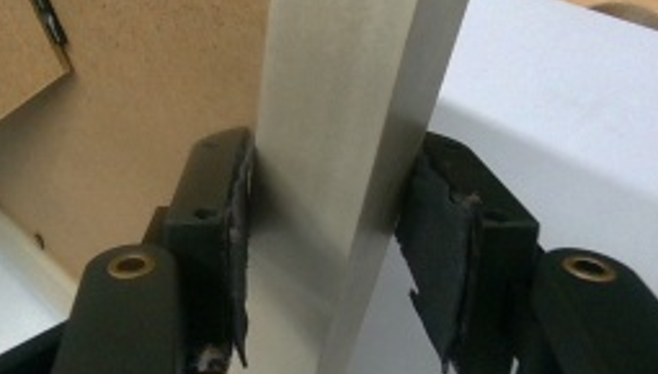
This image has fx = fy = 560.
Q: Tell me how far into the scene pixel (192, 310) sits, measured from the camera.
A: roughly 7.6 centimetres
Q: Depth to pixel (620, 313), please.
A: roughly 6.6 centimetres
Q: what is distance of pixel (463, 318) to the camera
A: roughly 8.2 centimetres
